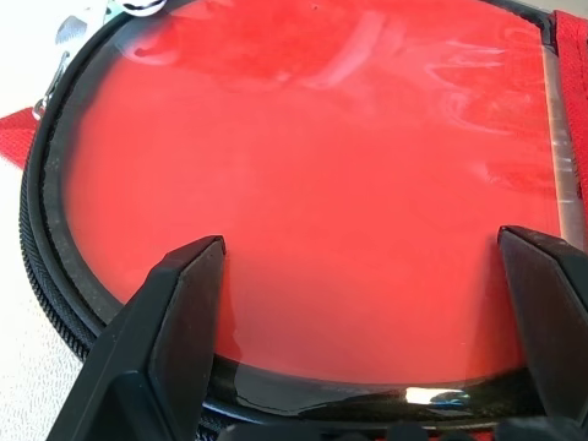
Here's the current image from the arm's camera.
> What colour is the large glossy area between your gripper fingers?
The large glossy area is red.
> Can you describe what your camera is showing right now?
A shiny, rounded item with a dark rim and a zipper-like edge fills most of the view, resting on a pale surface. Two dark gripper fingers reach in from the lower corners, and bits of woven fabric show at the left and right edges.
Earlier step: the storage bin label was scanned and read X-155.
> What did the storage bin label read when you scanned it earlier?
The storage bin label read X-155.
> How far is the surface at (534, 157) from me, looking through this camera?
13.6 cm
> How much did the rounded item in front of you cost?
Can't tell from the photo.
